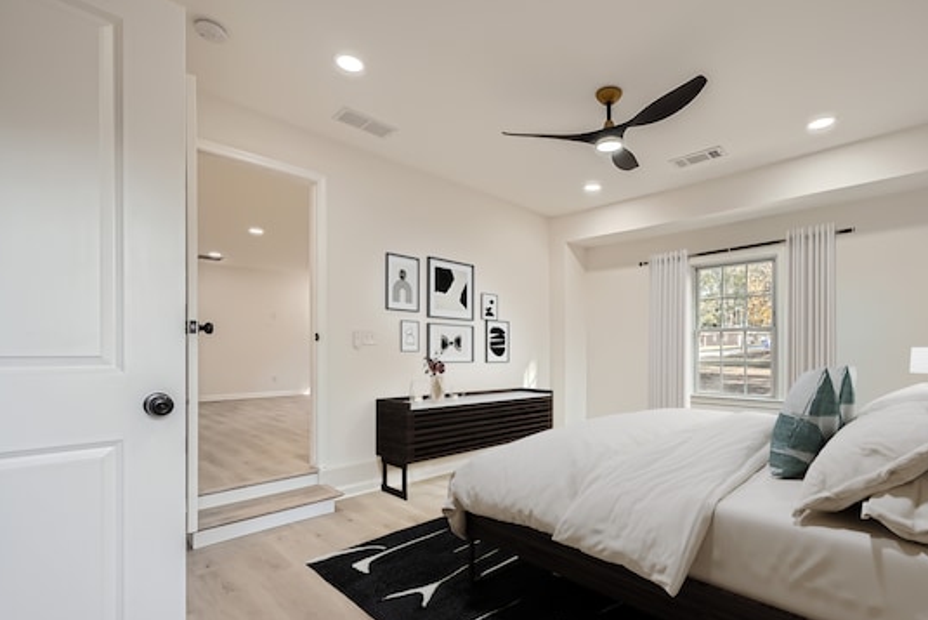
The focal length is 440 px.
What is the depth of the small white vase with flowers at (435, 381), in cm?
390.4
